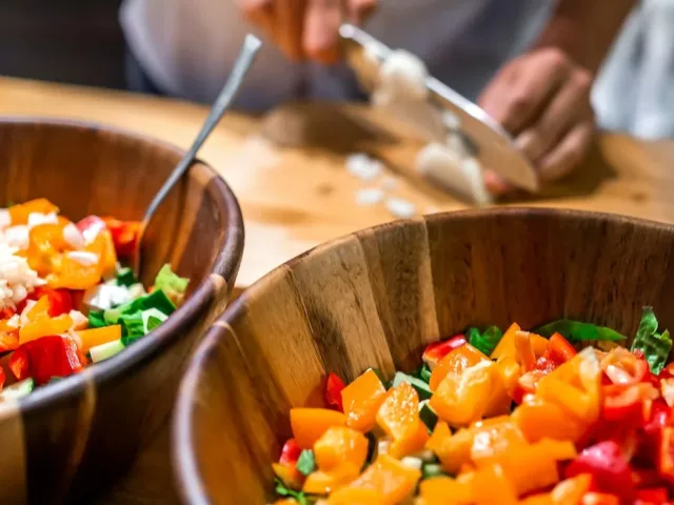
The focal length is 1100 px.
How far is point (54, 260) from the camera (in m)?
0.567
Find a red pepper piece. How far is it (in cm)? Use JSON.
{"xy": [605, 468], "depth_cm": 42.0}
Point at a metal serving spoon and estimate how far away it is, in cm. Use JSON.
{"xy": [201, 138], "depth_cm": 60.9}
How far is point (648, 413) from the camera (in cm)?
44.6
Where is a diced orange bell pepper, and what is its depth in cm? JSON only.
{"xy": [575, 387], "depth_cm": 44.0}
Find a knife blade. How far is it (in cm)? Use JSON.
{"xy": [455, 104], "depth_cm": 77.2}
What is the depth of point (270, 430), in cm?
45.7
